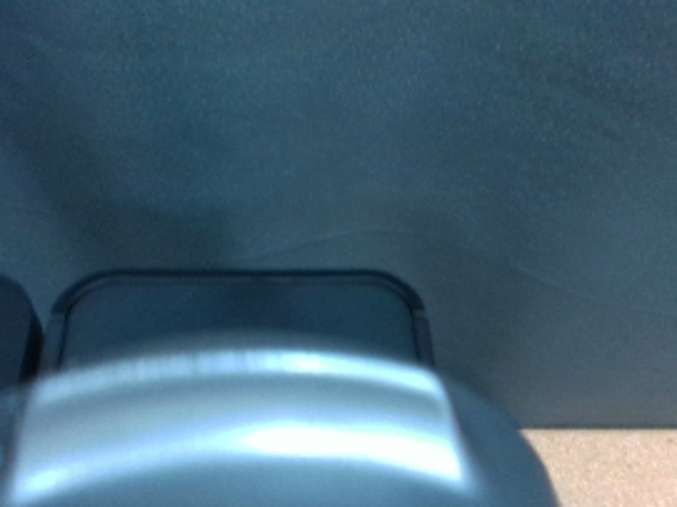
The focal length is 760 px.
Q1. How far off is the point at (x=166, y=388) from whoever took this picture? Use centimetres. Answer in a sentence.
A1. I'd estimate 9.1cm.

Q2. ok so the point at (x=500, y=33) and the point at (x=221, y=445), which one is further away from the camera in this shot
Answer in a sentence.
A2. The point at (x=500, y=33) is the more distant one.

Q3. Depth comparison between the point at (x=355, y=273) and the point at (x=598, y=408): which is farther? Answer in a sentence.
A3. The point at (x=598, y=408) is deeper.

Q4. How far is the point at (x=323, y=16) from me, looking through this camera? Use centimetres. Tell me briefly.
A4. Close to 30.0cm.

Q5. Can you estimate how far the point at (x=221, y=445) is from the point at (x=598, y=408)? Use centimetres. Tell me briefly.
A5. Roughly 50.4cm in a straight line.

